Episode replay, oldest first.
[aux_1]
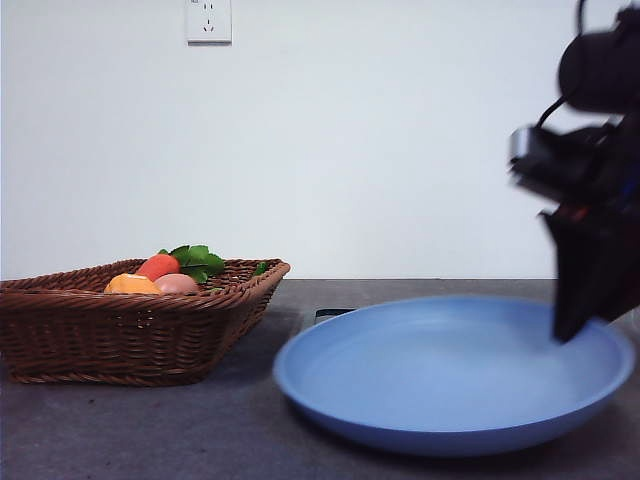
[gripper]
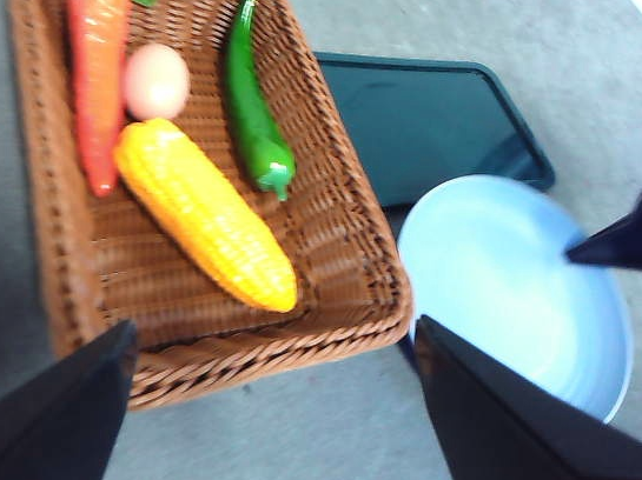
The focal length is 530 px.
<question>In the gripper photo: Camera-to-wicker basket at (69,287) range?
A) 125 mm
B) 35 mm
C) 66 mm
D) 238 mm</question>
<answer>D) 238 mm</answer>
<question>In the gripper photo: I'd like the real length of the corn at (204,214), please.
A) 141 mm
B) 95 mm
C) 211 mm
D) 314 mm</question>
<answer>A) 141 mm</answer>
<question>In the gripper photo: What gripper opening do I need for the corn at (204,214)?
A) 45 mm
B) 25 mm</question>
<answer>A) 45 mm</answer>
